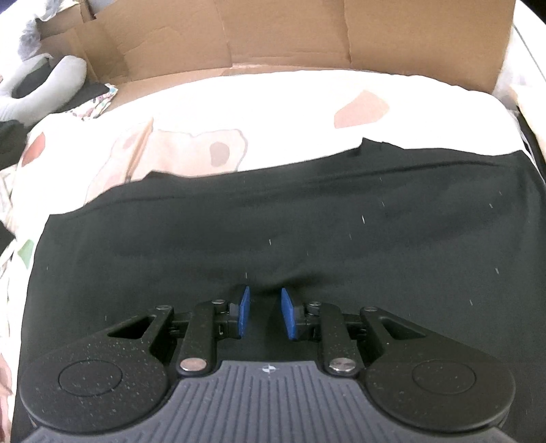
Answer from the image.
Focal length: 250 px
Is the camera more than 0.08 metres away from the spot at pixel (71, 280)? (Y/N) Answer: Y.
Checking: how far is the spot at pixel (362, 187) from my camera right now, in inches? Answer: 6.8 inches.
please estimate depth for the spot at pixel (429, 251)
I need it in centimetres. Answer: 14.2 centimetres.
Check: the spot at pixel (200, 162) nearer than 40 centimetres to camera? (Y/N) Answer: Y.
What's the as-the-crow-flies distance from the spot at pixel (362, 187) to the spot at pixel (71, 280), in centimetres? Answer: 26.6 centimetres.
